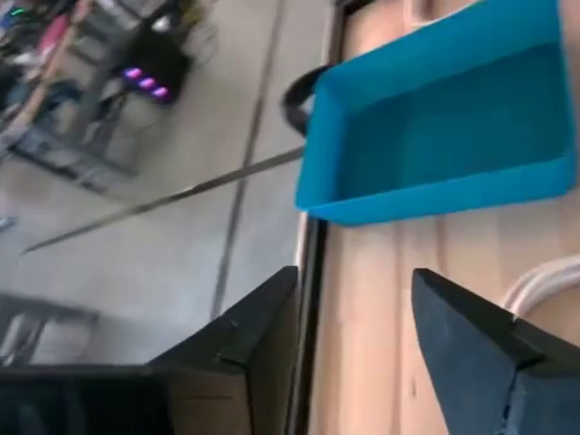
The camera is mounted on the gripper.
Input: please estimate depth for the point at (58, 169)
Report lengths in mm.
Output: Looks like 3301 millimeters.
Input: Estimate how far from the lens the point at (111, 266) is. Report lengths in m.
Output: Close to 2.979 meters.
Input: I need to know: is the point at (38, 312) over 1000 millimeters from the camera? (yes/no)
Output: yes
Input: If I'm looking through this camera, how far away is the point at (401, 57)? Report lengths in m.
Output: Its depth is about 0.418 meters.
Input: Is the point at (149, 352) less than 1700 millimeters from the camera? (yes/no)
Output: no
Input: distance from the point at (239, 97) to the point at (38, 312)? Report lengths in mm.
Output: Roughly 1916 millimeters in a straight line.
